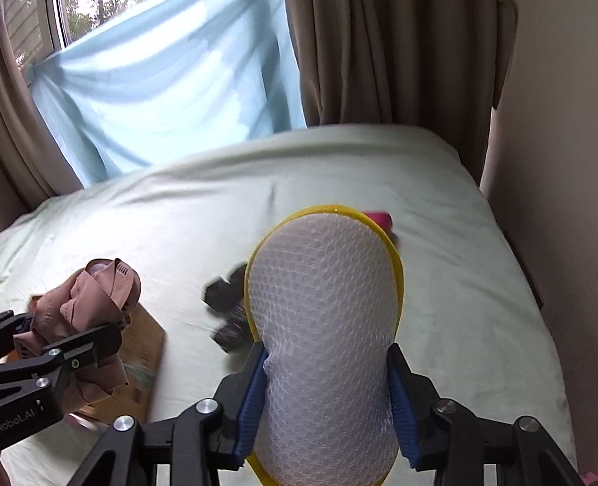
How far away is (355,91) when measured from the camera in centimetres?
62.6

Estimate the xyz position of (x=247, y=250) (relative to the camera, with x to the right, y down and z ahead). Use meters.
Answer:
(-0.079, 0.010, 0.439)

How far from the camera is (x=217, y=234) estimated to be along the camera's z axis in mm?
481

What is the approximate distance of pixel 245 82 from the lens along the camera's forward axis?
2.642ft

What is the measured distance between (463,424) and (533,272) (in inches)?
24.03

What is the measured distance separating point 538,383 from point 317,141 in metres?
0.579

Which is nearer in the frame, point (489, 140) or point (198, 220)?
point (198, 220)

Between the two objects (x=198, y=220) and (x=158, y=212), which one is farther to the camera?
(x=158, y=212)

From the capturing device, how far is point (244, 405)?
0.076m

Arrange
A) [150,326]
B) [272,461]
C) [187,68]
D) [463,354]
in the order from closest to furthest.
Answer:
1. [272,461]
2. [463,354]
3. [150,326]
4. [187,68]

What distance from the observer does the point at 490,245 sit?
13.93 inches

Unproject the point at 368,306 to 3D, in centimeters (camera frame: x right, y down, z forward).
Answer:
(2.5, 2.3, 10.1)

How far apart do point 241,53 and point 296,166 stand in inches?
19.23

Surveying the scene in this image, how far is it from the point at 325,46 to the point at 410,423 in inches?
27.44

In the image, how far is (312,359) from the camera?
0.299 ft

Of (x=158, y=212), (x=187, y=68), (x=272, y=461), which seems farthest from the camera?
(x=187, y=68)

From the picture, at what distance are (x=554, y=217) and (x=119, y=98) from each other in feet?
4.292

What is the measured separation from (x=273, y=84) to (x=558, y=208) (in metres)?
0.830

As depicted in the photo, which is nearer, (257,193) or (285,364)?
(285,364)

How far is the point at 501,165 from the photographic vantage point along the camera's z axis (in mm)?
577

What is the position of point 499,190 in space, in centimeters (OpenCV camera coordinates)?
(50.4, -15.1, 60.3)

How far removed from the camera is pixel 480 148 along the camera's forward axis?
24.61 inches

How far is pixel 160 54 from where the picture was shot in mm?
717
